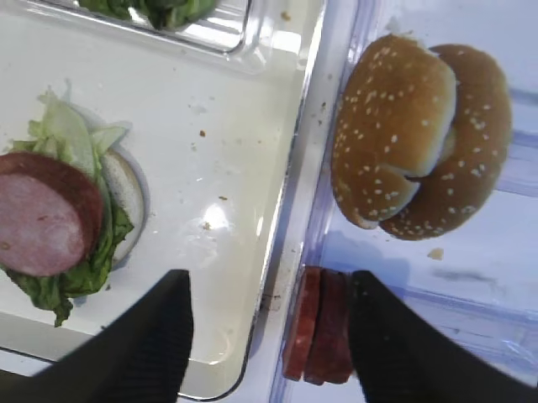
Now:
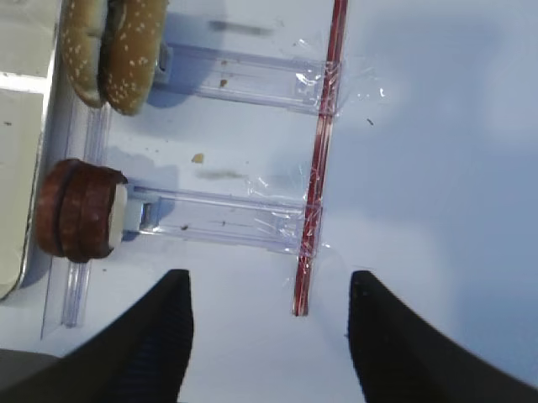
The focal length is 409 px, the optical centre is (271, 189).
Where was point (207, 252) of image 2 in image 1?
hidden
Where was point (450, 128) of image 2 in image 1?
out of view
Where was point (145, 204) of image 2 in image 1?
hidden
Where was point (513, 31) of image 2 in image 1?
out of view
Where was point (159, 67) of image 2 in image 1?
hidden
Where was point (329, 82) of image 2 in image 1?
out of view
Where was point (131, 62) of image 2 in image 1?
[451, 209]
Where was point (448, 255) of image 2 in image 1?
out of view
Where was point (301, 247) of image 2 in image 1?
out of view
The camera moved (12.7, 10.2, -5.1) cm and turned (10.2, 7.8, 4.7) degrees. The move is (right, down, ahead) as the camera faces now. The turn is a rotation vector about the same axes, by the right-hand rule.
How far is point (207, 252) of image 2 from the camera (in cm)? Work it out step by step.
Same point in image 1: hidden, so can't triangulate
Depth ≈ 30.8 cm
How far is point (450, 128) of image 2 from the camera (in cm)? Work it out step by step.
Same point in image 1: out of view, so can't triangulate
Depth ≈ 31.3 cm
